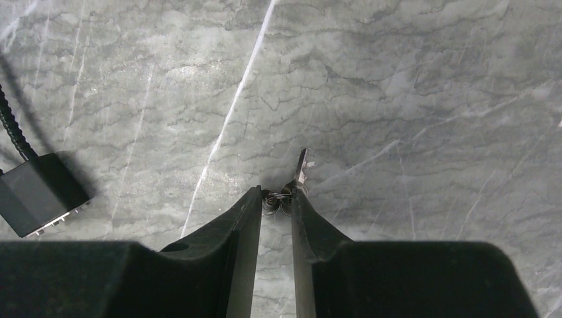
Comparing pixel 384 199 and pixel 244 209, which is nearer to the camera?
pixel 244 209

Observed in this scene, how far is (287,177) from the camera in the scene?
0.155 meters

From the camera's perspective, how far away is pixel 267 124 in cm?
14.7

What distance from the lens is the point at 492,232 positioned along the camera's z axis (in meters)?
0.163

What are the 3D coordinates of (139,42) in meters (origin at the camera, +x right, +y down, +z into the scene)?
(-0.070, -0.055, 0.136)

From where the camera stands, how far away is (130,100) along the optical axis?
0.144m

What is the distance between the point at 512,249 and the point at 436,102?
0.102 m

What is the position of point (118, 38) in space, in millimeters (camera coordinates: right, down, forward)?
(-80, -57, 135)

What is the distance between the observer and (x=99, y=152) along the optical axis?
15.2 centimetres

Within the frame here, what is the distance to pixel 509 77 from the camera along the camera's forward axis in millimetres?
139

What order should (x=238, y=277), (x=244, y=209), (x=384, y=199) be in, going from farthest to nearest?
(x=384, y=199) → (x=244, y=209) → (x=238, y=277)

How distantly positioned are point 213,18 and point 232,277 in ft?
0.373

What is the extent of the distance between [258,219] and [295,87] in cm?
6.6

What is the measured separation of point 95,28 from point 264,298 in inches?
6.81

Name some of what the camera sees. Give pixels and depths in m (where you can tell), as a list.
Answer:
- small black cable lock (40, 193)
- small key ring (275, 201)
- silver key (303, 164): 0.151 m

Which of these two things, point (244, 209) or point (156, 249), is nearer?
point (244, 209)

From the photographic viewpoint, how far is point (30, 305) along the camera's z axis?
0.096ft

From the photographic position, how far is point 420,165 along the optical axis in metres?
0.152
